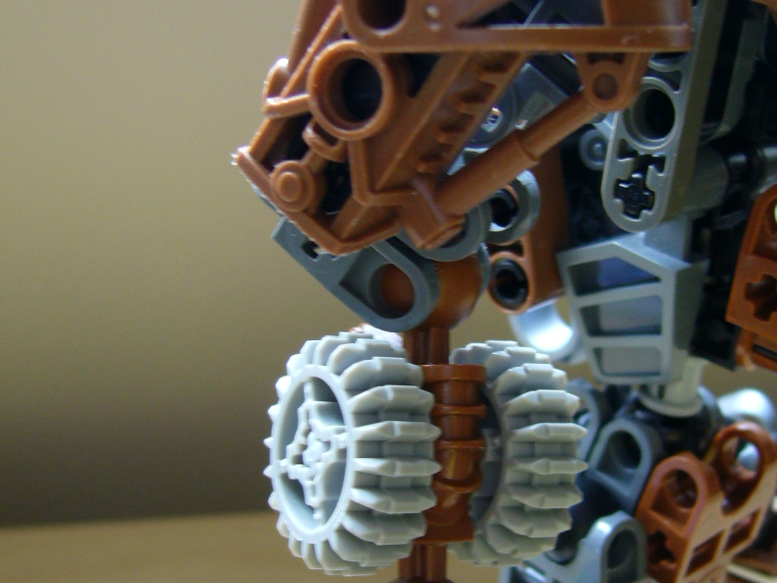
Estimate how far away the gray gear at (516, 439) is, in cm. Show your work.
Endpoints: (508, 340), (516, 563)
Real span ≈ 2.2 cm
Span in pixels = √((516 − 508)² + (563 − 340)²) = 223 px
Focal length ≈ 1270 px
Depth = focal length × real span / span in pixels = 1270 × 2.2 / 223 = 12.5 cm
